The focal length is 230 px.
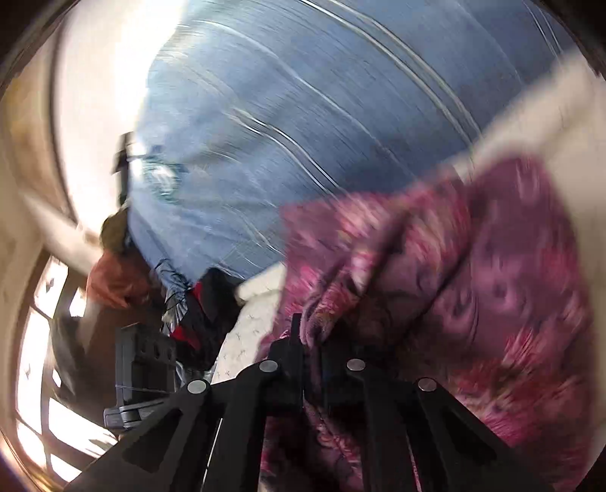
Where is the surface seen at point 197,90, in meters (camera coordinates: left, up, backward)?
(0.125, 0.192, -0.197)

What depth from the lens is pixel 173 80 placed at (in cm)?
19.6

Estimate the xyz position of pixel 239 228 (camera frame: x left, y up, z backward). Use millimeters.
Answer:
(97, 41, -336)

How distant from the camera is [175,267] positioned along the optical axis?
54.8 cm

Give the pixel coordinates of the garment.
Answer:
(474,284)

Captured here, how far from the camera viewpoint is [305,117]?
0.185m

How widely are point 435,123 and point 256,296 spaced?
14.94 inches

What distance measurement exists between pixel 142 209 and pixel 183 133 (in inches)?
11.60

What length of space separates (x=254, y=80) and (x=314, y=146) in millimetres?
91

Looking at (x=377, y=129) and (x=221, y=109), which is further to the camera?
(x=221, y=109)

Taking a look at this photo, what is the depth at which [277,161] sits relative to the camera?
233 mm

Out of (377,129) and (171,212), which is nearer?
(377,129)

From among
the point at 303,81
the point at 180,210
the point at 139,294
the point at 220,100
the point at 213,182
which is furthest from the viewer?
the point at 139,294

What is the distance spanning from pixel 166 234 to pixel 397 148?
19.10 inches

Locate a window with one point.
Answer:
[41, 340]

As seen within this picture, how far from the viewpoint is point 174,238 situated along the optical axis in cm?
44.7

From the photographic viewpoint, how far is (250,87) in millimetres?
178

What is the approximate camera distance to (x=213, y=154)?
255 mm

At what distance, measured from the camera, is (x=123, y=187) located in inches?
19.01
